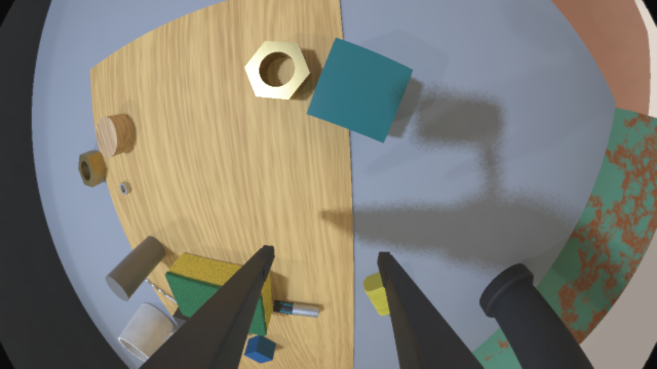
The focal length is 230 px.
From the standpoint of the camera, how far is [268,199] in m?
0.185

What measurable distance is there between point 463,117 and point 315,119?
4.84 inches

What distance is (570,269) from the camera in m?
0.208

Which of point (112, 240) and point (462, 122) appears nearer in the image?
point (462, 122)

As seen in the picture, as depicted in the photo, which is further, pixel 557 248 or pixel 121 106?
pixel 557 248

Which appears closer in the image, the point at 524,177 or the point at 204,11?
the point at 204,11

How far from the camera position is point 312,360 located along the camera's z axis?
283mm

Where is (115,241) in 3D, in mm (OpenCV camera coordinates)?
(-306, 82, 215)

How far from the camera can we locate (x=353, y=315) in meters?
0.237

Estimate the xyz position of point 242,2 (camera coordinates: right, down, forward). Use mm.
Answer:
(-67, -143, 128)

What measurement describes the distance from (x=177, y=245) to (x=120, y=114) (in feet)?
0.508

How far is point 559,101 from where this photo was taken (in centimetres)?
14.6

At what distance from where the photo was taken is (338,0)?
0.129 meters

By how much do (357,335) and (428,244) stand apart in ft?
0.546

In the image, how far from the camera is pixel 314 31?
13.9 cm

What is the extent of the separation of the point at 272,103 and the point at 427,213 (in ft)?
0.531

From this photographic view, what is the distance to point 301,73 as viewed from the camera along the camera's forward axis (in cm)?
13.2
